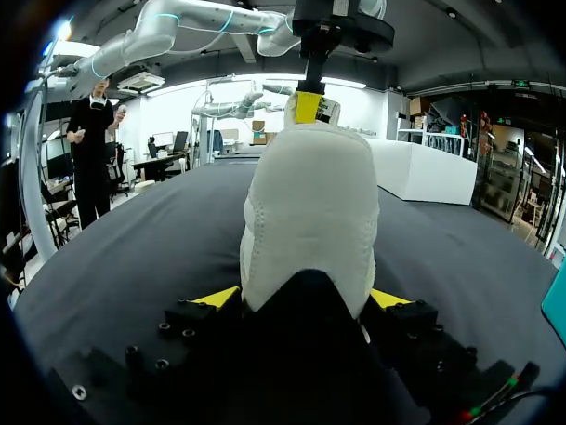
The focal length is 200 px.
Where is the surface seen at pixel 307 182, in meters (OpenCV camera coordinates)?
(0.009, -0.011, 0.074)

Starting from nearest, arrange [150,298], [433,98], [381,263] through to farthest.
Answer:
1. [150,298]
2. [381,263]
3. [433,98]

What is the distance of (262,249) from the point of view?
0.080 metres

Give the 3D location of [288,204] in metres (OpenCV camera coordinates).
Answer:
(0.002, -0.003, 0.076)

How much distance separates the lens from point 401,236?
235 millimetres

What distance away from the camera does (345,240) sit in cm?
7.6

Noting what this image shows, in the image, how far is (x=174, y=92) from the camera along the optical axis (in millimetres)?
3984

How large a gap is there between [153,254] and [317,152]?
20.8 cm

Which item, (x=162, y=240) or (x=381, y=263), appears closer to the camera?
(x=381, y=263)

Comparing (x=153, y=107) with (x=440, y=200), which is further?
(x=153, y=107)

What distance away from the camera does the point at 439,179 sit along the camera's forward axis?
0.377 meters

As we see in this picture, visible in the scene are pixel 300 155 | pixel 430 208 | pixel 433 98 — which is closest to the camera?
pixel 300 155

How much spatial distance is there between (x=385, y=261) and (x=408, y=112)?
5453 millimetres

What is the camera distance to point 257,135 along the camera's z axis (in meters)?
4.245

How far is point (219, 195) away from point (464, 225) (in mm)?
515

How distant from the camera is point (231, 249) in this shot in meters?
0.203

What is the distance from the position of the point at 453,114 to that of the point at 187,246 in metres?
3.759

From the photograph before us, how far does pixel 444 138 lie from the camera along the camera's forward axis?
2.388 m

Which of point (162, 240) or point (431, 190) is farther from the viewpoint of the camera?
point (431, 190)

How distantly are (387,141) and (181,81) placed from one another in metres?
5.506

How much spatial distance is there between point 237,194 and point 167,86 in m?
5.631

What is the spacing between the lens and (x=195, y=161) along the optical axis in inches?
80.11

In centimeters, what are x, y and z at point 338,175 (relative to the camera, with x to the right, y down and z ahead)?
(2.1, -1.5, 7.2)
